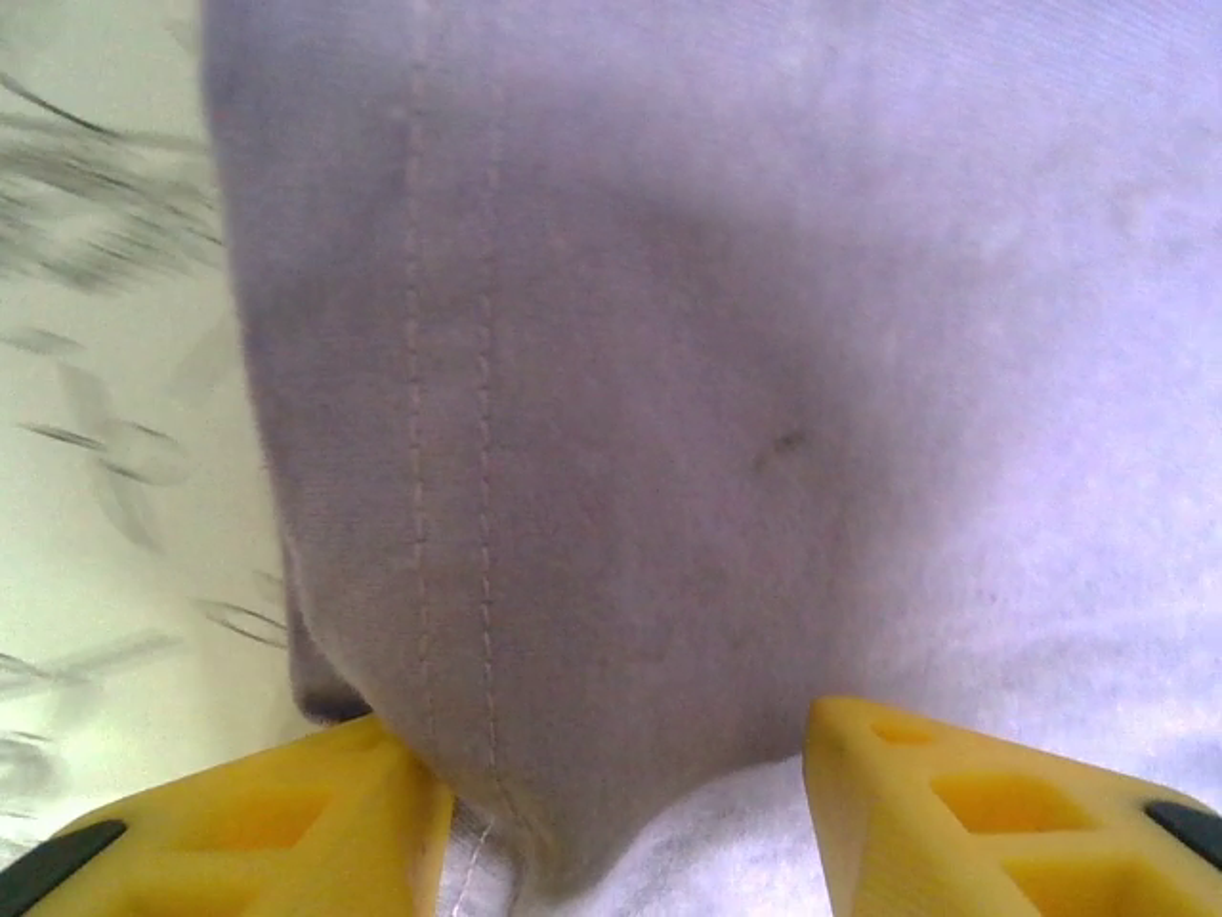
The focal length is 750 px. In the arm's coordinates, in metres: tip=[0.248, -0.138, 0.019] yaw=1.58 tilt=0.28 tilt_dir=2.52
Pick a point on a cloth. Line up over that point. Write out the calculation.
Cloth: at (728, 363)
Spot straight below the gripper: (624, 709)
Offset right in the image ≈ 0.015 m
Offset up in the image ≈ 0.045 m
Image right, in the arm's axes = (cos(yaw), sin(yaw)) = (cos(1.58), sin(1.58)) = (-0.009, 1.000)
Image up, in the arm's axes = (-sin(yaw), cos(yaw)) = (-1.000, -0.009)
Move = offset right * image right + offset up * image up = 0.015 * (-0.009, 1.000) + 0.045 * (-1.000, -0.009) = (-0.045, 0.015) m
New position = tip + move = (0.248, -0.138) + (-0.045, 0.015) = (0.203, -0.123) m
Length of the move = sqrt((-0.045)^2 + 0.015^2) = 0.047 m
Lined up to begin with (within 0.02 m)? 0.047 >= 0.02, so no
